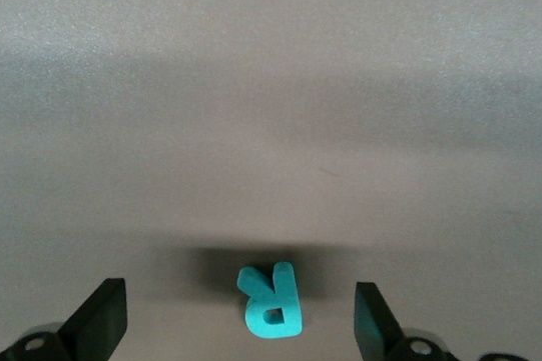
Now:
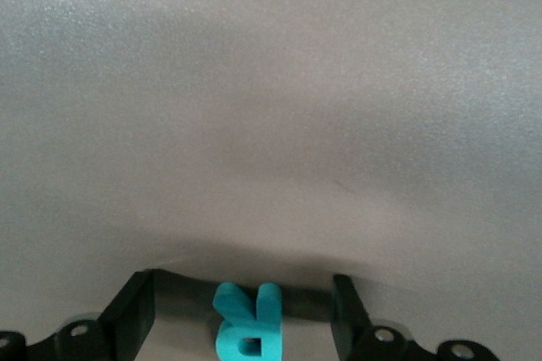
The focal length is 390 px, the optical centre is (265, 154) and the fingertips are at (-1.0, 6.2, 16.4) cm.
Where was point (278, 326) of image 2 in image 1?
[295, 297]
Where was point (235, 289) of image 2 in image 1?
[254, 271]
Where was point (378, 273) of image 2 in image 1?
[369, 239]
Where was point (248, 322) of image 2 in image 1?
[270, 296]
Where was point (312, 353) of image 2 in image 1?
[328, 317]
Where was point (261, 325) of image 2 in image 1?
[281, 297]
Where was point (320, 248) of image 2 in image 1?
[317, 226]
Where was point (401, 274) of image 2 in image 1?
[390, 237]
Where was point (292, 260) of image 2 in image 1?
[295, 239]
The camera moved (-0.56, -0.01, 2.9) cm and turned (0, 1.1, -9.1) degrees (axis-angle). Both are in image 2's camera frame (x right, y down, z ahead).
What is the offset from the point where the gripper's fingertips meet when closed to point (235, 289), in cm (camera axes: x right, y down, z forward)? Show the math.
In image 1: (254, 271)
Lens distortion: small
Without the rotation = (254, 271) rotated by (0, -1.1, 9.1) degrees = (228, 267)
Parallax in y = 267 - 289 = -22 px
Pixels from centre = 267 - 154 = 113 px
Depth = (focal length × move down - pixels from centre × move ahead) / parallax = (390 × (-0.01) - 113 × 2.9) / (-22) = (-3.9 - 327.7) / (-22) = -331.6 / (-22) = 15.1 cm
Right of the camera = (x - centre x) × depth / focal length = (235 - 265) × 15.1 / 390 = -1.2 cm
Down from the camera = (y - centre y) × depth / focal length = (289 - 154) × 15.1 / 390 = 5.2 cm
Offset = (right, down, depth) - fingertips = (-1.2, 5.2, 15.1) - (-1.0, 6.2, 16.4) = (-0.2, -1.0, -1.3) cm
Between the fingers? maybe
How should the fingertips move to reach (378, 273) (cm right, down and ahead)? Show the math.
In image 1: (369, 239)
Lens distortion: small
Without the rotation = (369, 239) rotated by (0, -1.1, 9.1) degrees = (346, 253)
Parallax in x = 346 - 378 = -32 px
Pixels from centre = 346 - 265 = 81 px
Depth = (focal length × move right - pixels from centre × move ahead) / parallax = (390 × (-0.56) - 81 × 2.9) / (-32) = (-218.4 - 234.9) / (-32) = -453.3 / (-32) = 14.2 cm
Right of the camera = (x - centre x) × depth / focal length = (378 - 265) × 14.2 / 390 = 4.1 cm
Down from the camera = (y - centre y) × depth / focal length = (273 - 154) × 14.2 / 390 = 4.3 cm
Offset = (right, down, depth) - fingertips = (4.1, 4.3, 14.2) - (-1.0, 6.2, 16.4) = (5.1, -1.9, -2.2) cm
Between the fingers? no
